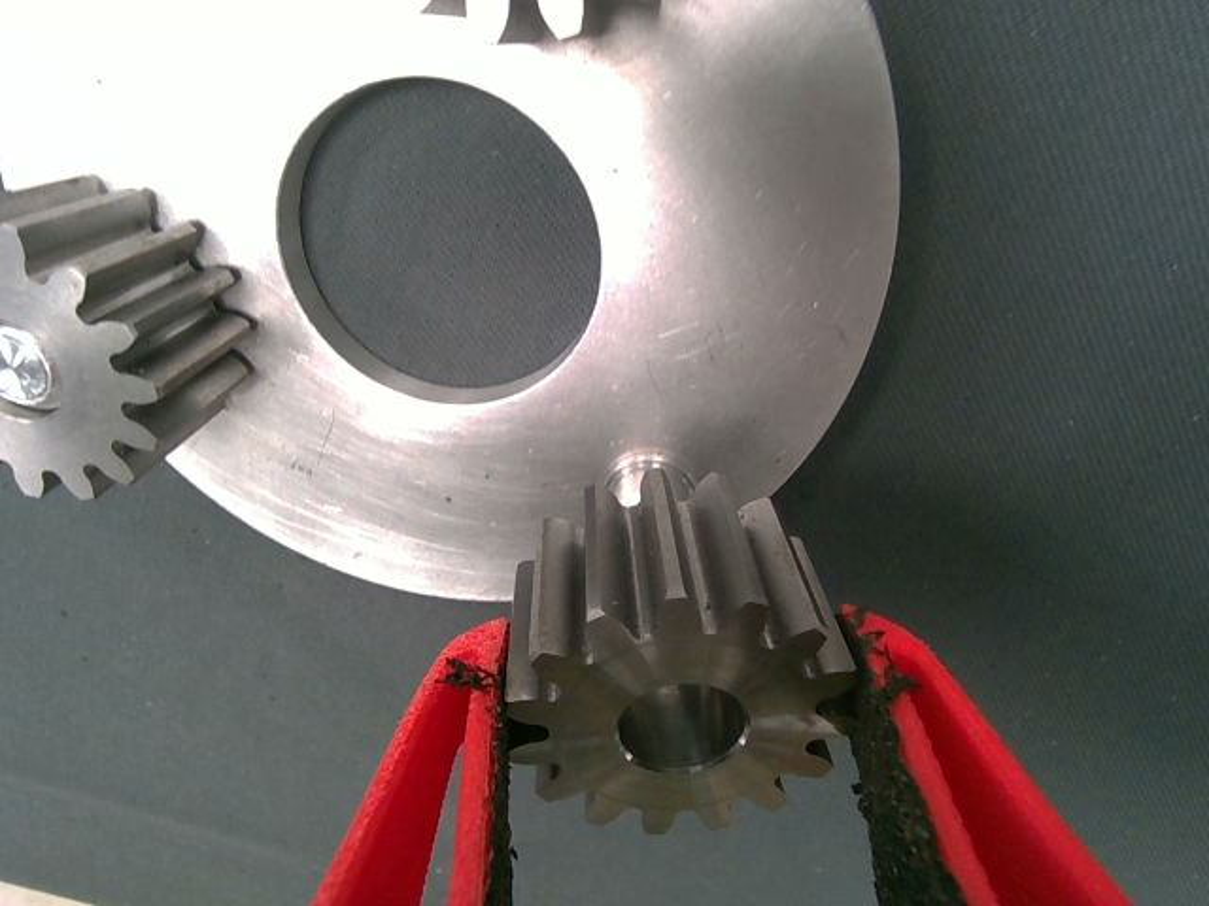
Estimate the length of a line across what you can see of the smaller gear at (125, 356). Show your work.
Physical size ≈ 4.2 cm
Edge pixels: (125, 191), (125, 482)
Apparent size = 482 − 191 = 291 px
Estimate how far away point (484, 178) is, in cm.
11.2
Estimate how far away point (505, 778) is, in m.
0.08
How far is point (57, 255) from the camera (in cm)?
9.2
